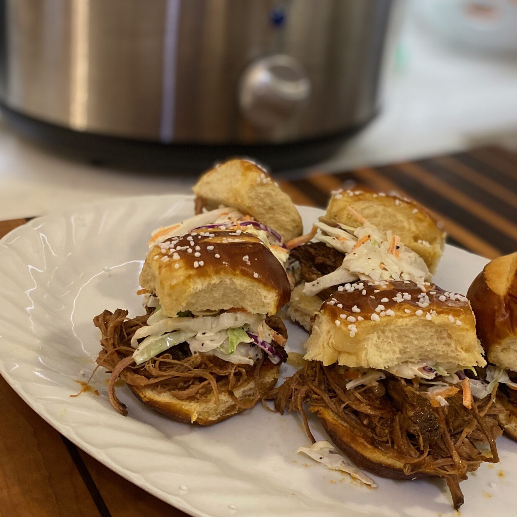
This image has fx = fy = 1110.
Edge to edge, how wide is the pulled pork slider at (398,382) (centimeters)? about 8.0 centimeters
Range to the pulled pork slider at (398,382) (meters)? about 0.406 meters
